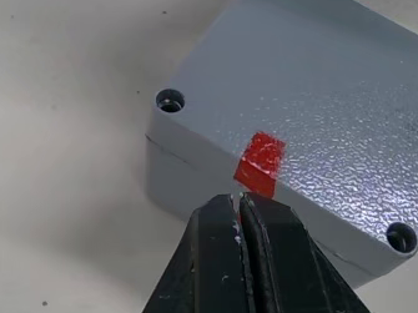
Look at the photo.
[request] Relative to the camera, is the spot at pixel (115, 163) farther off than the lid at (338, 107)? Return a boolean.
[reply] true
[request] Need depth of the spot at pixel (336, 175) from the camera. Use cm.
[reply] 12.7 centimetres
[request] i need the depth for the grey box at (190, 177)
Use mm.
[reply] 145 millimetres
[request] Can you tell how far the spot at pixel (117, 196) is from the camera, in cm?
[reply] 17.4 centimetres
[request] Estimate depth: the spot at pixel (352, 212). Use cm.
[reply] 12.3 centimetres
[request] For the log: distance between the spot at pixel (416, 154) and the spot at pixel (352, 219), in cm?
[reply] 2.9 centimetres
